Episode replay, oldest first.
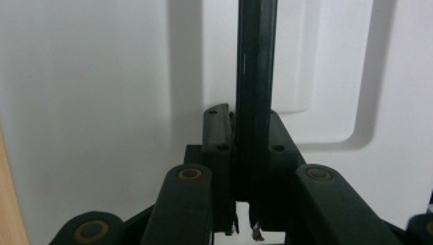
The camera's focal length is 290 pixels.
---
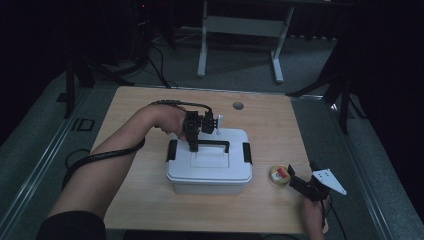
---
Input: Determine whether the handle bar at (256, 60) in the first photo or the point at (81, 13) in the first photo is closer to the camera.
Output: handle bar at (256, 60) in the first photo
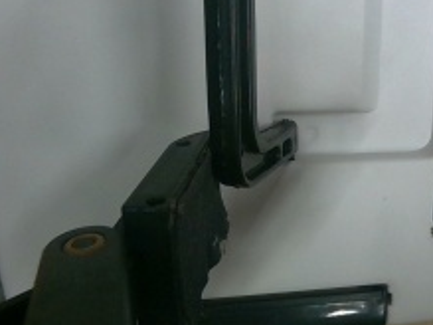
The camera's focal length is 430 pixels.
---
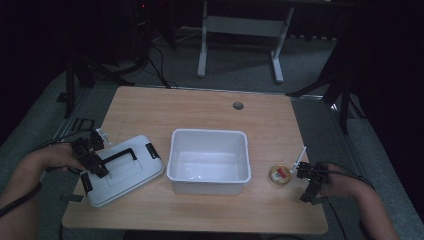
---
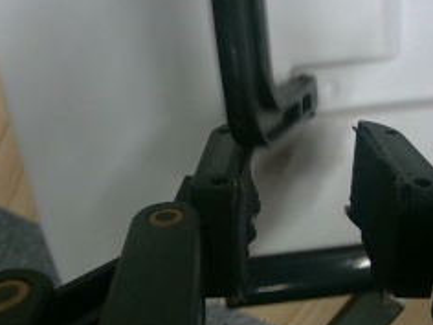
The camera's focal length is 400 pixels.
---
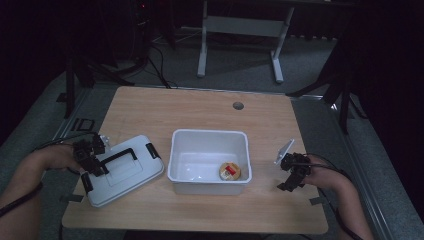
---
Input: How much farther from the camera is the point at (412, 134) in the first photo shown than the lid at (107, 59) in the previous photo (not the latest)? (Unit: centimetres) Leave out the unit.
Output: 5.4
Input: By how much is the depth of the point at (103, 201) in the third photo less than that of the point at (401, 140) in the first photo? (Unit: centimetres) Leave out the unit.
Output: 3.6
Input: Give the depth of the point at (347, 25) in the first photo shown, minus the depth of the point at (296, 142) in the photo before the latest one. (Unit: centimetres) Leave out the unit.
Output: 3.0
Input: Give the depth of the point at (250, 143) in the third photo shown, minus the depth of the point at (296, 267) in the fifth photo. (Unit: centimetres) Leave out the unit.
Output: -4.5
